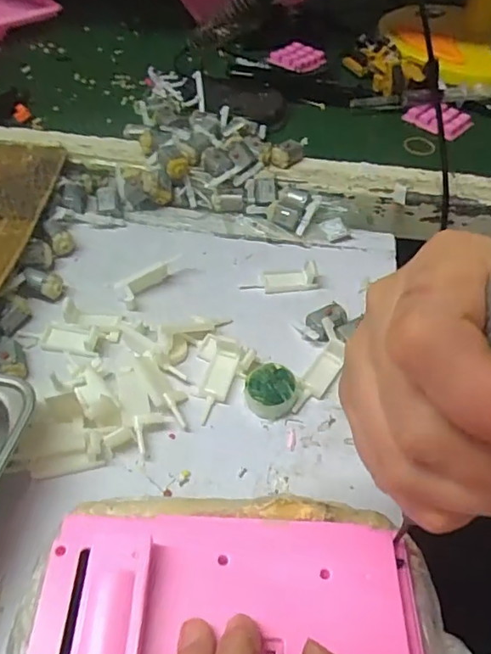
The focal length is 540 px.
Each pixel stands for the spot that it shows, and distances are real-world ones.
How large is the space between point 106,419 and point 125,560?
5.03 inches

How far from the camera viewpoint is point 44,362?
360 mm

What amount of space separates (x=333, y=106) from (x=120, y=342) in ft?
1.231

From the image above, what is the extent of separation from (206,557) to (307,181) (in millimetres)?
347

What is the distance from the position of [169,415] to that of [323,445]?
9.8 centimetres

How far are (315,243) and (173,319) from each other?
0.462 ft

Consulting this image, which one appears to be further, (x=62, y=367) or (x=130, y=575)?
(x=62, y=367)

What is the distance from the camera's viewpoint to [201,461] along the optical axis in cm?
32.1

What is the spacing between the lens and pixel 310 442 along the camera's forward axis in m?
0.334

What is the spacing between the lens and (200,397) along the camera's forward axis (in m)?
0.352

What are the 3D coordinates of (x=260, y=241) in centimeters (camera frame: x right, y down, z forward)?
(1.2, -7.1, 45.3)

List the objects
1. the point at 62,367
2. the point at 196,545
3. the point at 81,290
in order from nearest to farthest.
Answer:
the point at 196,545 → the point at 62,367 → the point at 81,290

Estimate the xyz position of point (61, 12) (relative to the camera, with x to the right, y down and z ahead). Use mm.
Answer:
(-219, -375, 662)

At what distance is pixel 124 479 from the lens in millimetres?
314

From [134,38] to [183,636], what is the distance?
673 mm

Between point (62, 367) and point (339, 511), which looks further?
point (62, 367)

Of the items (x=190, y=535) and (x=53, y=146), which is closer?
(x=190, y=535)

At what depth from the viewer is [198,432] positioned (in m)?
0.335

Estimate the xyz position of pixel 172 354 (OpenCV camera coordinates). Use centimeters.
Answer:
(-4.9, 1.9, 36.5)

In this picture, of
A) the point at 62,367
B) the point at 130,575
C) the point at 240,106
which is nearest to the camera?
the point at 130,575

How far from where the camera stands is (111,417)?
33.0 cm

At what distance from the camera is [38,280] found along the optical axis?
390 millimetres

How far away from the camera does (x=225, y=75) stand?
2.042ft
